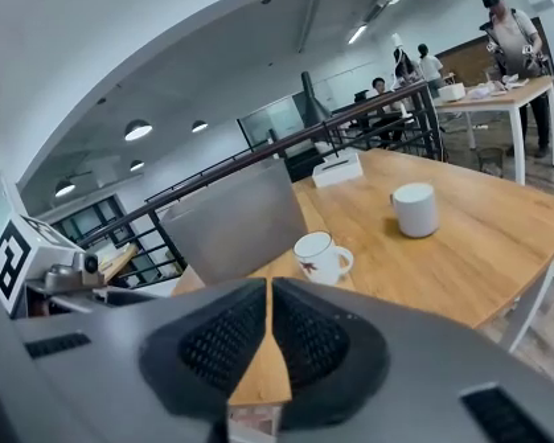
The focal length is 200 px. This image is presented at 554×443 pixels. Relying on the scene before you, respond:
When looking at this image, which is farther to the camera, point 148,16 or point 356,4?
point 356,4

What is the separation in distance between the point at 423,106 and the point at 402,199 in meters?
1.68

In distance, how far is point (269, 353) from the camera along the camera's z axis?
0.32 metres

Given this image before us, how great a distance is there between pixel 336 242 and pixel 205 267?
0.34 meters

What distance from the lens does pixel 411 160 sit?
0.69 metres

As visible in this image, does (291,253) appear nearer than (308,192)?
Yes

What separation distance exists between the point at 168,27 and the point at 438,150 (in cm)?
242.9

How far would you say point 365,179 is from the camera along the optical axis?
29.44 inches

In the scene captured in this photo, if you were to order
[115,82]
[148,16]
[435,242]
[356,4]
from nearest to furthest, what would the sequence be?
[435,242], [148,16], [115,82], [356,4]

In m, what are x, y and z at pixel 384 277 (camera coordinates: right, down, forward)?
(0.198, 0.109, 0.354)

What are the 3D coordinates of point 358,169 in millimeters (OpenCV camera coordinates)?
(352, -210, 795)

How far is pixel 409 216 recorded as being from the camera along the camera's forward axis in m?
0.37

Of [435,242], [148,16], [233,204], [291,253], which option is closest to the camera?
[435,242]

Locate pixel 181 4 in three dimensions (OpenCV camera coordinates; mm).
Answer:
(-720, -1572, 837)

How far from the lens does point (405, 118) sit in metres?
1.26

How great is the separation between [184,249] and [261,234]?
0.20 metres

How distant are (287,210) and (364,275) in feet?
0.82

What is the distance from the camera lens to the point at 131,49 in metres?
0.97

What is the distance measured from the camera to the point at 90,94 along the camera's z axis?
3.685ft

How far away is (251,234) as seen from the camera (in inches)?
20.06

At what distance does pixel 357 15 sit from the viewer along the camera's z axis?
3449mm

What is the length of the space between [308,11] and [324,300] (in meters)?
5.45

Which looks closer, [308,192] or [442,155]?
[308,192]
